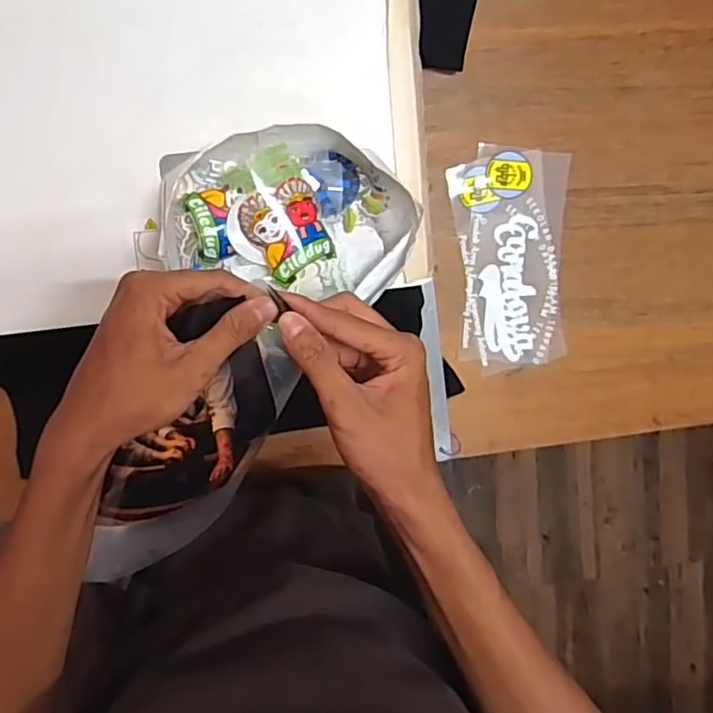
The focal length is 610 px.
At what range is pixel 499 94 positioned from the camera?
2.238 ft

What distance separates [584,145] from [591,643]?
158.5 centimetres

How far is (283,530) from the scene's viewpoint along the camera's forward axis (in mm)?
483

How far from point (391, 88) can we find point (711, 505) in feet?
5.767

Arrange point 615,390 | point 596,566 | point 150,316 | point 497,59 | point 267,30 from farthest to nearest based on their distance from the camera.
point 596,566 → point 615,390 → point 497,59 → point 267,30 → point 150,316

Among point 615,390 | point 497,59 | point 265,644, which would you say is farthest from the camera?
point 615,390

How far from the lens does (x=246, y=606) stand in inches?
15.70

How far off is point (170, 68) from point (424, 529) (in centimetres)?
38.3

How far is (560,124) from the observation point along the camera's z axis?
712mm

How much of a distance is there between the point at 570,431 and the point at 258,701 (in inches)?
22.64

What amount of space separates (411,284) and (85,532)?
32.5 cm

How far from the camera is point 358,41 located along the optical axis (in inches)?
18.73

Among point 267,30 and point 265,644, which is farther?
point 267,30

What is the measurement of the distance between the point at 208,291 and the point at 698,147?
665 millimetres

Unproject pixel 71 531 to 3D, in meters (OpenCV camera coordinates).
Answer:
(-0.158, 0.096, 0.331)

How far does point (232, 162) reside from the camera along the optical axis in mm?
466

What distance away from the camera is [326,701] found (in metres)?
0.327

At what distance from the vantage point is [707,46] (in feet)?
2.369

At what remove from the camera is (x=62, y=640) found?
1.138ft

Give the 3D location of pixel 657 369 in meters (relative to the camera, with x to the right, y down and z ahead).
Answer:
(0.358, 0.010, 0.804)

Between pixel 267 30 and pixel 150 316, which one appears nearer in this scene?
pixel 150 316

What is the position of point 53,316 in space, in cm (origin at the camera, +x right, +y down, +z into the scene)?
(-25.0, -3.3, 47.2)

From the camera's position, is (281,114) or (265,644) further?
(281,114)
